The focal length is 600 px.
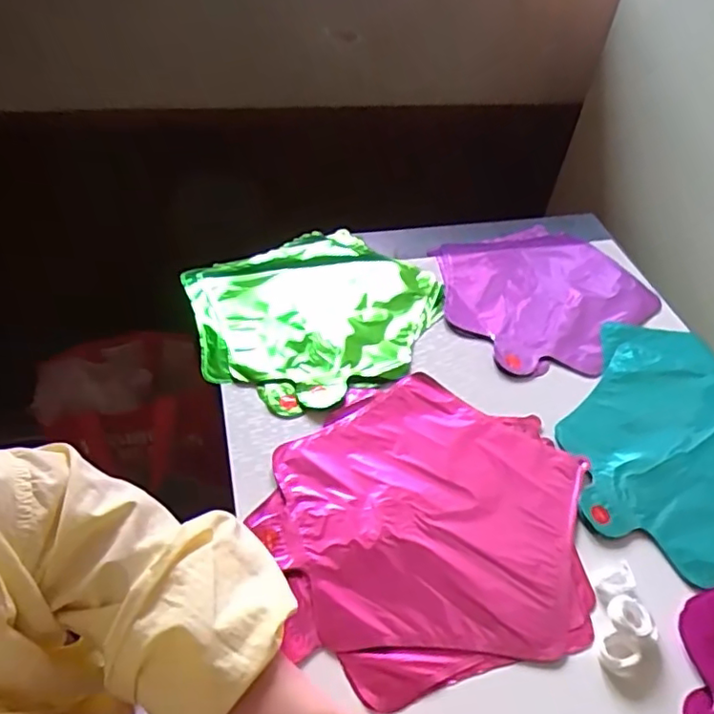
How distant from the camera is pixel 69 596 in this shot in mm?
327

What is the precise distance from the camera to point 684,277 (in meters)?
1.362

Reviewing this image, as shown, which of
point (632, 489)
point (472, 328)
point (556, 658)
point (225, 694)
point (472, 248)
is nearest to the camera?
point (225, 694)

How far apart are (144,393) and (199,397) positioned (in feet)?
0.334

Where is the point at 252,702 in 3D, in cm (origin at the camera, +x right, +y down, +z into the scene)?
(-5.3, 17.6, 30.5)

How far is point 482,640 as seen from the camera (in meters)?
0.399

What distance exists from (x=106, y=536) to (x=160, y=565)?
36mm

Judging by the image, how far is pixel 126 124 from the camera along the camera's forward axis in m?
0.979

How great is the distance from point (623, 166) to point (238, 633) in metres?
1.186

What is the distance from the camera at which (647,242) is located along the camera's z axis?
131.2 centimetres

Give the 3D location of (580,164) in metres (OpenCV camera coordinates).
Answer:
(0.434, -0.373, 1.156)

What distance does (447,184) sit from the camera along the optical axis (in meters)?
1.125

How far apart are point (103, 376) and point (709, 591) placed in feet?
3.297

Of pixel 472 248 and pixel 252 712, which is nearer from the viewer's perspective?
pixel 252 712

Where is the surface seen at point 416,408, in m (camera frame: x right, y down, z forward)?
(0.053, 0.045, 0.529)

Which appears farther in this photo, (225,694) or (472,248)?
(472,248)

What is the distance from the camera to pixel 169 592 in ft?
1.053

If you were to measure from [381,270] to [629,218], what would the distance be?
840mm

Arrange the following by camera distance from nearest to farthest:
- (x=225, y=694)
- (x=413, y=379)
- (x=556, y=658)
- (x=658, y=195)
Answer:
(x=225, y=694) < (x=556, y=658) < (x=413, y=379) < (x=658, y=195)

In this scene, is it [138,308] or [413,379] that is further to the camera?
[138,308]

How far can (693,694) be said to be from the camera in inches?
15.04

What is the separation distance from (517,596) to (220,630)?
216 millimetres

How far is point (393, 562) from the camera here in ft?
1.404
